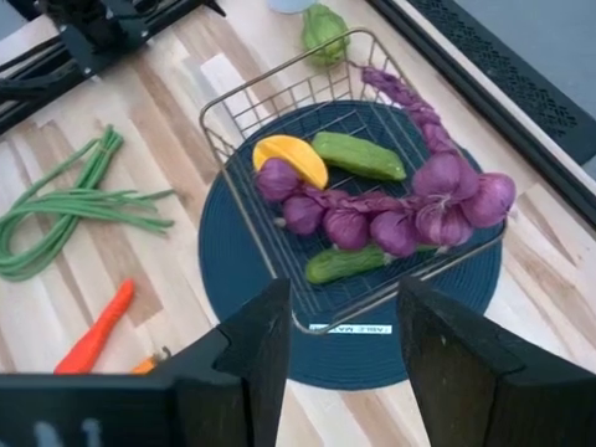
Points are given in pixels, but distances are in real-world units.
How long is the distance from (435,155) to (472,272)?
0.21m

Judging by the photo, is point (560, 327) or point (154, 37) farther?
point (154, 37)

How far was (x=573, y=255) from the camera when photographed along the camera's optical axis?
1.517 feet

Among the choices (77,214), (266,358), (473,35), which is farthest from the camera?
(473,35)

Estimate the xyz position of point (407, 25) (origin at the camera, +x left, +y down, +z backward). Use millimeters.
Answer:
(-160, -289, -581)

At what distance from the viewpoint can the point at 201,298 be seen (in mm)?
521

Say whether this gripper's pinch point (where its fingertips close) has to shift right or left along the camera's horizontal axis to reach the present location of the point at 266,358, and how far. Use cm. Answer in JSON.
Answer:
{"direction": "left", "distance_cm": 1.9}

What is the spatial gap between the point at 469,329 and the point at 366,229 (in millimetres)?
376

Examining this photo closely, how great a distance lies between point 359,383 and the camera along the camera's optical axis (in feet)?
1.51

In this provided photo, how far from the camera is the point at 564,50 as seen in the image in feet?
4.77

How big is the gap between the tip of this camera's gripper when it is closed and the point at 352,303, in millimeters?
390

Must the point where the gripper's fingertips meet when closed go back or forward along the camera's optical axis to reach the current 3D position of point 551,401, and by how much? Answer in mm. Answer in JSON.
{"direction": "back", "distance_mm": 62}

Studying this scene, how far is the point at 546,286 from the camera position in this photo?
457 mm

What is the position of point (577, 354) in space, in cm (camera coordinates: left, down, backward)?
(-31.0, 14.5, -43.2)

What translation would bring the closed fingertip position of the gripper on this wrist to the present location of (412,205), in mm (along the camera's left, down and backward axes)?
(-104, -38, -298)

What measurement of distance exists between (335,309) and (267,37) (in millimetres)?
430

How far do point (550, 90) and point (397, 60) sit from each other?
449 millimetres

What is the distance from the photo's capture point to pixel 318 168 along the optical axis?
1.627 ft

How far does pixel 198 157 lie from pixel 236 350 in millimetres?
548

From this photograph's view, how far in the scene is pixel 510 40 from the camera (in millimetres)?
1502

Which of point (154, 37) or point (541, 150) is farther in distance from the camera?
point (154, 37)

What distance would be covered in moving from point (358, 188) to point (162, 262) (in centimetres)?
28.1

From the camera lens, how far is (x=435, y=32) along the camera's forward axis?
57.3cm

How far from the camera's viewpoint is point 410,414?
0.44m

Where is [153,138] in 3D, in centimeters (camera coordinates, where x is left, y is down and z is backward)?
(21.7, -12.7, -60.6)

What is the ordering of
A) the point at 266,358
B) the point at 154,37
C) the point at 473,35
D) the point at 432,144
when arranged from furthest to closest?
the point at 473,35 → the point at 154,37 → the point at 432,144 → the point at 266,358
